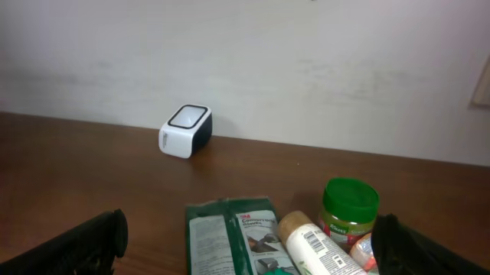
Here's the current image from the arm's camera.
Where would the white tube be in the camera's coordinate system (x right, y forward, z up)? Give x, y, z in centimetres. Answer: (8.9, 28.5, -12.7)
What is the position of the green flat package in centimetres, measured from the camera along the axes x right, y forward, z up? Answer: (-1.5, 33.3, -13.4)
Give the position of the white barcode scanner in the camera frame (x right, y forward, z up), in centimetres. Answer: (-12.5, 54.4, 1.4)
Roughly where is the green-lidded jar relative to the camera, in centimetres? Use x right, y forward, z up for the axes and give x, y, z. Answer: (12.7, 29.3, -8.9)
